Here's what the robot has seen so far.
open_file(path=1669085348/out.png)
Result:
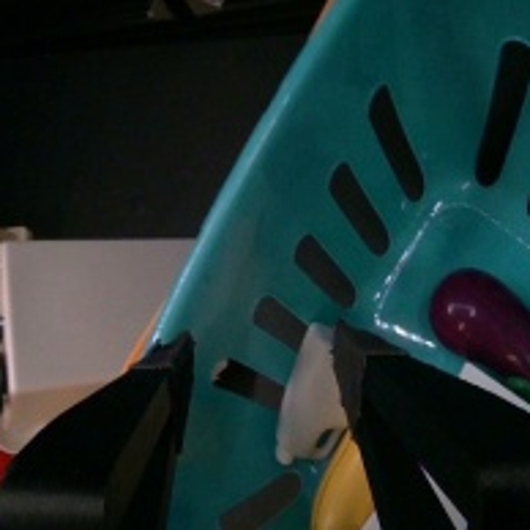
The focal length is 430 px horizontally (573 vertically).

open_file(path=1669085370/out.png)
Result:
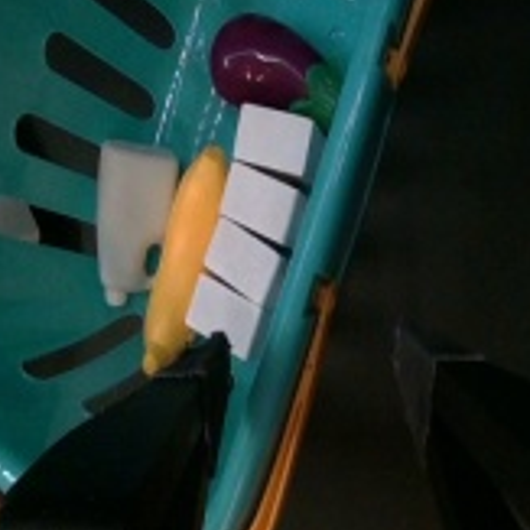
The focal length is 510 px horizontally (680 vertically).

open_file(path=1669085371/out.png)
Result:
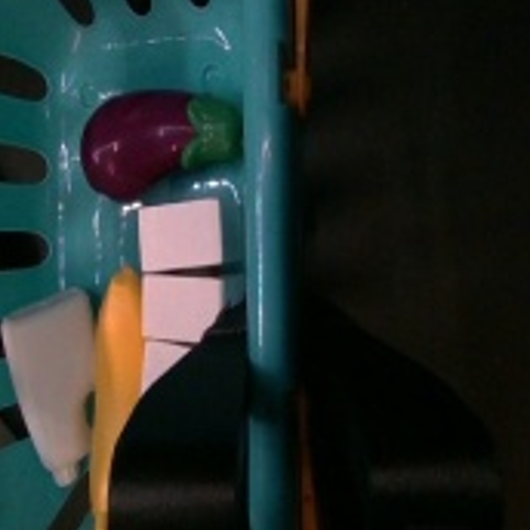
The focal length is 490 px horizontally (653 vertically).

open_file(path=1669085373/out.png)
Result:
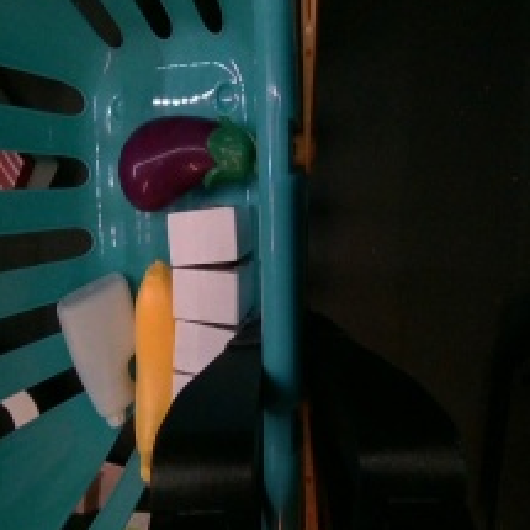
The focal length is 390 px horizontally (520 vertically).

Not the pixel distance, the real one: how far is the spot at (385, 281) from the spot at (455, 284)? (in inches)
~1.4 inches
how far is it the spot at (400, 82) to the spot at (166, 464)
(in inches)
~7.4 inches
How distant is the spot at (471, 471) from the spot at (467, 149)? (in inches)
~5.3 inches
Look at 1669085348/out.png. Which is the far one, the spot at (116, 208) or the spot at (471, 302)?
the spot at (116, 208)
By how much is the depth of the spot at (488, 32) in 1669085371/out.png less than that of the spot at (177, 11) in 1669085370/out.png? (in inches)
3.7 inches
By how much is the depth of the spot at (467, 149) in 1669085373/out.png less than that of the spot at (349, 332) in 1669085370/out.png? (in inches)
2.6 inches
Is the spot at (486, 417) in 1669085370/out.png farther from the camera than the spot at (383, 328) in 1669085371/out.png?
no
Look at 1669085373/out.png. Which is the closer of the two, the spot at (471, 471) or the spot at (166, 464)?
the spot at (166, 464)
